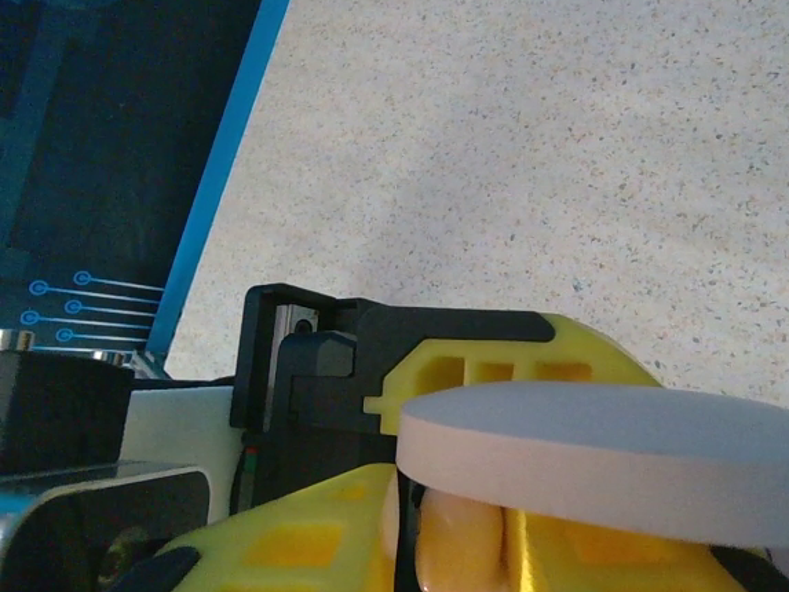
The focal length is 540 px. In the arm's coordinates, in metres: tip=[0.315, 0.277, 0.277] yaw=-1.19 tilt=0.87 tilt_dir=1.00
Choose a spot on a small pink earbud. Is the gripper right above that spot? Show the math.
Small pink earbud: pixel (461, 552)
Where the gripper would land: (450, 490)
Offset right in the image ≈ 0.004 m
Offset up in the image ≈ -0.009 m
Image right, in the arm's axes = (cos(yaw), sin(yaw)) = (cos(-1.19), sin(-1.19)) = (0.372, -0.928)
Image up, in the arm's axes = (-sin(yaw), cos(yaw)) = (0.928, 0.372)
Move = offset right · image right + offset up · image up = 0.004 · (0.372, -0.928) + (-0.009) · (0.928, 0.372) = (-0.007, -0.007) m
Target = tip + move = (0.315, 0.277) + (-0.007, -0.007) = (0.308, 0.270) m
Length of the move = √((-0.007)² + (-0.007)²) = 0.010 m
Lined up (within 0.02 m)? 0.010 < 0.02, so yes
